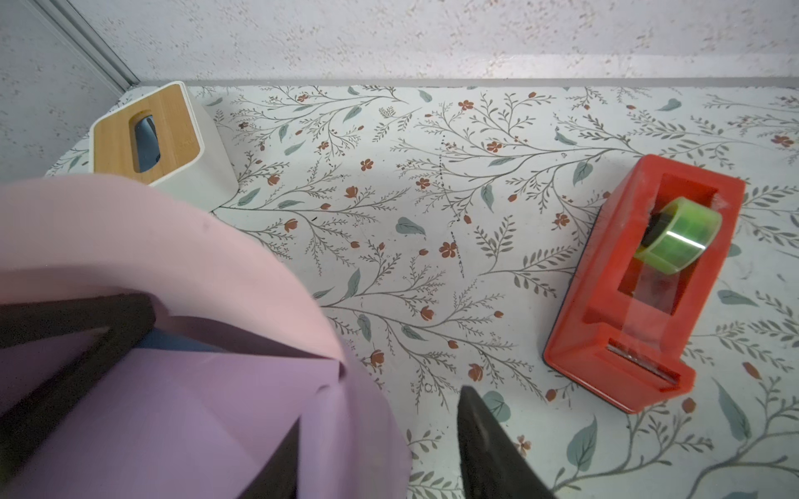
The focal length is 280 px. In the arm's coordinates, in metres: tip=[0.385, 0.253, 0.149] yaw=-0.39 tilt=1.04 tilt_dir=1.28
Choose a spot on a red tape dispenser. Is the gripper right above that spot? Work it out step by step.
Red tape dispenser: at (664, 227)
Where the gripper would land: (428, 420)
Error right in the image ≈ 0.154 m
Error up in the image ≈ 0.091 m
Image right, in the arm's axes = (cos(yaw), sin(yaw)) = (cos(-0.39), sin(-0.39)) = (0.925, -0.380)
Image up, in the arm's axes = (-sin(yaw), cos(yaw)) = (0.380, 0.925)
Move = error right * image right + error up * image up = 0.154 * (0.925, -0.380) + 0.091 * (0.380, 0.925) = (0.177, 0.026) m
New position = tip + move = (0.385, 0.253) + (0.177, 0.026) = (0.562, 0.279) m
Length of the move = sqrt(0.177^2 + 0.026^2) = 0.179 m
Lined up (within 0.02 m)? 0.179 >= 0.02, so no
